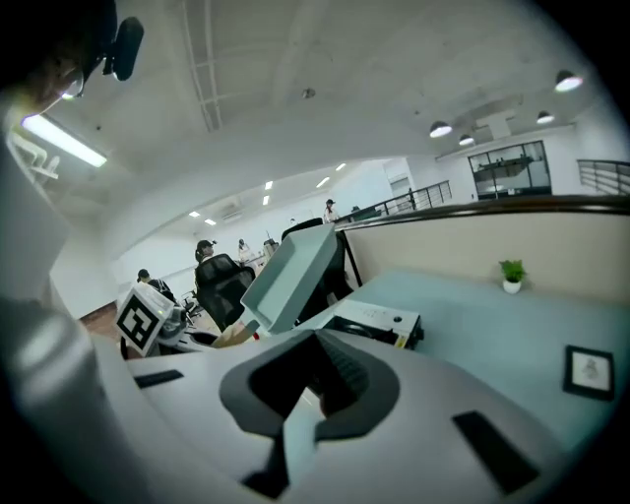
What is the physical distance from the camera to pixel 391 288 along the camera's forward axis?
23.75 inches

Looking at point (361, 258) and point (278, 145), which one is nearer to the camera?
point (361, 258)

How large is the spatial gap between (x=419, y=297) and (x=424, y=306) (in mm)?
55

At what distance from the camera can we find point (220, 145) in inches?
74.80

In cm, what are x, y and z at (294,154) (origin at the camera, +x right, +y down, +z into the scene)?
(-38.8, -182.1, 239.9)

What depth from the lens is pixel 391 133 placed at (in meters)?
3.04

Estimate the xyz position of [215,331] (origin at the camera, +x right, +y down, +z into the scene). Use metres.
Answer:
(-1.951, 1.498, 2.358)

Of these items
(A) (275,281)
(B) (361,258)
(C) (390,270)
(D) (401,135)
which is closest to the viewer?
(A) (275,281)

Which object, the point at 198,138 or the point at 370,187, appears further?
the point at 370,187

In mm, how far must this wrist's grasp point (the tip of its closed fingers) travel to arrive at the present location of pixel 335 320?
370

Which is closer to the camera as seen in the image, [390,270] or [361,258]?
[390,270]

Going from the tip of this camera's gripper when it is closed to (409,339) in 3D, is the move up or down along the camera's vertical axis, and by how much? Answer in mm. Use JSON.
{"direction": "down", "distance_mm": 142}

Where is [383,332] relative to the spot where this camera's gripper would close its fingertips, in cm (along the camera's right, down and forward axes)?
(16.3, 12.8, 19.7)

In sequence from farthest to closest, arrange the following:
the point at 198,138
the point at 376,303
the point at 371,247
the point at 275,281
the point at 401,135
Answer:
the point at 401,135 > the point at 198,138 > the point at 371,247 > the point at 376,303 > the point at 275,281

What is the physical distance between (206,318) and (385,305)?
166.35 inches

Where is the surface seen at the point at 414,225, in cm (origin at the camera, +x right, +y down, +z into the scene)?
(44.1, -12.5, 58.6)

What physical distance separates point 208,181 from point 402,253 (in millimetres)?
2785

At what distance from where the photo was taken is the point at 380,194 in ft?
17.09

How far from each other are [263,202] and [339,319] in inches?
208.67

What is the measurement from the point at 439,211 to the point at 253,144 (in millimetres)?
2825

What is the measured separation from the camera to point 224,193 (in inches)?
82.86

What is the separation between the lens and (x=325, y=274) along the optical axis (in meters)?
1.04

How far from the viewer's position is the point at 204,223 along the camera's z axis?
14.449 ft

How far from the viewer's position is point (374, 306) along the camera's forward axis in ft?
1.40

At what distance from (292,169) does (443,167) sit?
6.25m

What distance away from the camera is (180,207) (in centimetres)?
186.0

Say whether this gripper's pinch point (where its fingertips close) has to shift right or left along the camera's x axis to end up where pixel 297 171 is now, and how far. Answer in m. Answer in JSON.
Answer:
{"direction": "left", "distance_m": 0.325}
